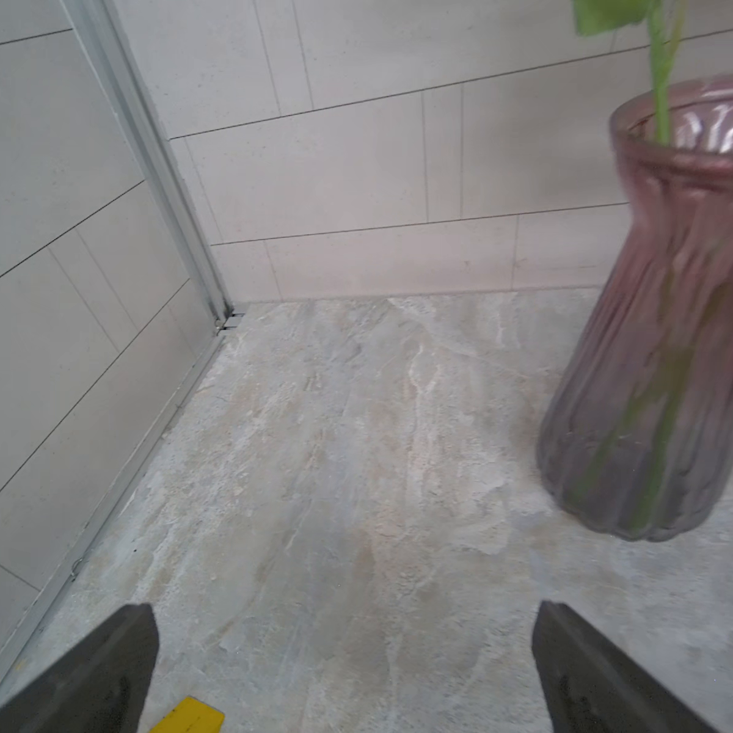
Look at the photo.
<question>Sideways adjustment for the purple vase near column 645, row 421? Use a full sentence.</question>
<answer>The lateral move that lines the hand up with the purple vase near column 645, row 421 is 15.7 cm right.</answer>
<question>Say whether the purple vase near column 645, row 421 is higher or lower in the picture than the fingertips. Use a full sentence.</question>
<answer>The purple vase near column 645, row 421 is higher in the picture.</answer>
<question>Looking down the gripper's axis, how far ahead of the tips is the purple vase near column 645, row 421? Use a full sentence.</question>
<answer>Only counting the approach direction, the purple vase near column 645, row 421 is forward of the fingertip plane by 12.2 cm.</answer>
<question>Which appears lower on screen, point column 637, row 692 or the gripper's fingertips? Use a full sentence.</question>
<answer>Point column 637, row 692 is lower in the photo.</answer>
